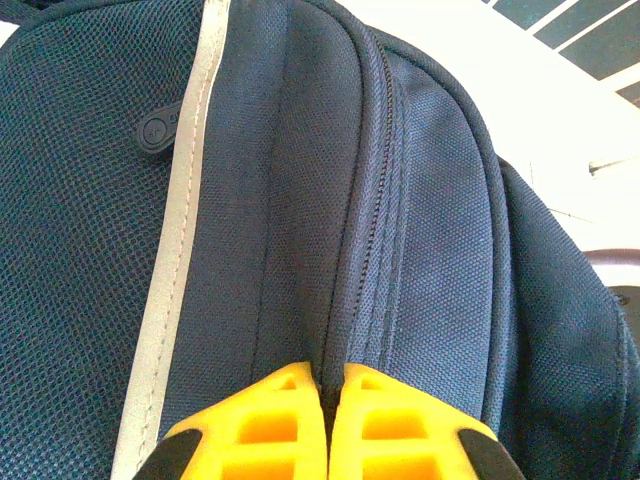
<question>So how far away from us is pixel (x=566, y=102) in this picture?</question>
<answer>0.562 m</answer>
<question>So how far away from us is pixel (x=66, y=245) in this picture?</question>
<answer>0.117 m</answer>
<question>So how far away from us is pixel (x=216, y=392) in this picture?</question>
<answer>0.103 m</answer>
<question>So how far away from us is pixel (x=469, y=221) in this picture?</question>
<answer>0.119 m</answer>
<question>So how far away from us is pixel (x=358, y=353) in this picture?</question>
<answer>0.092 m</answer>
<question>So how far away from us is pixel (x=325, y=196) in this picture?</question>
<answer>0.096 m</answer>
